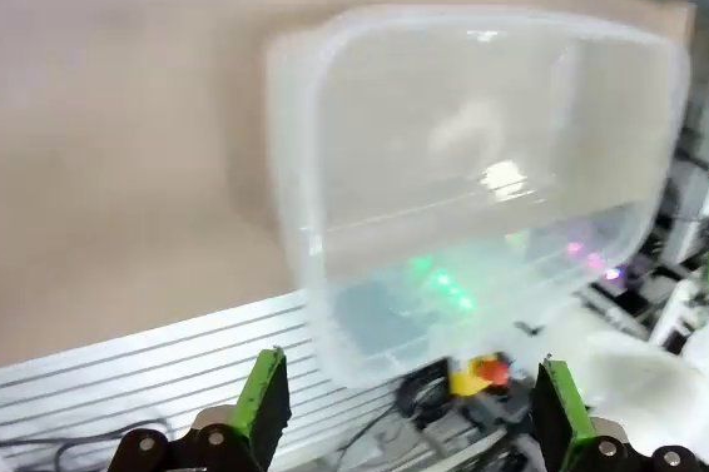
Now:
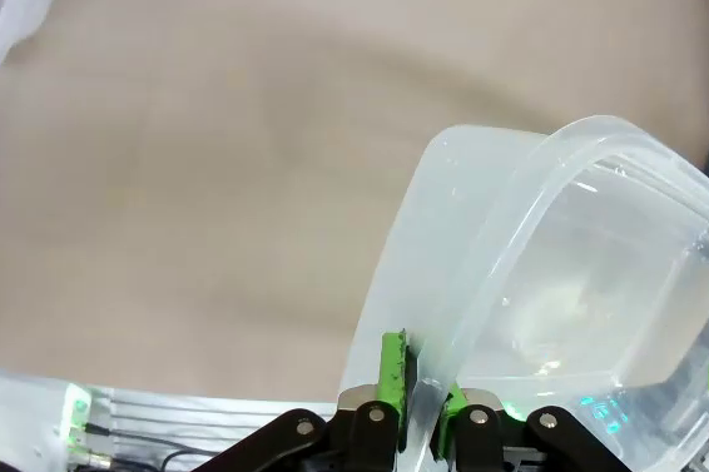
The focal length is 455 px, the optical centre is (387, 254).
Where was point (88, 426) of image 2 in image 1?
out of view
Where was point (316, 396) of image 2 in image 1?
[66, 341]
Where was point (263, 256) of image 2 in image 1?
out of view
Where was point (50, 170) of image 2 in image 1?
out of view
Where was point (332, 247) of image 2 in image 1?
out of view
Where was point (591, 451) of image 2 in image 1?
on the gripper
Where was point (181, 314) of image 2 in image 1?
out of view
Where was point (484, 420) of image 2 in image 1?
on the gripper
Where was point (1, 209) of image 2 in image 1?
out of view
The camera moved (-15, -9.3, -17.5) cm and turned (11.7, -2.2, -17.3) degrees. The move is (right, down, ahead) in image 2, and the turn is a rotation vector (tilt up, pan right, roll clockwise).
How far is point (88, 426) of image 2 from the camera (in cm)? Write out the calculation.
Match in image 1: out of view, so can't triangulate
Depth ~ 45.8 cm
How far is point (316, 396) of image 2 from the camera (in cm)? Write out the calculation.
Match in image 1: (66, 341)
Lens distortion: too large to triangulate
Depth ~ 41.7 cm
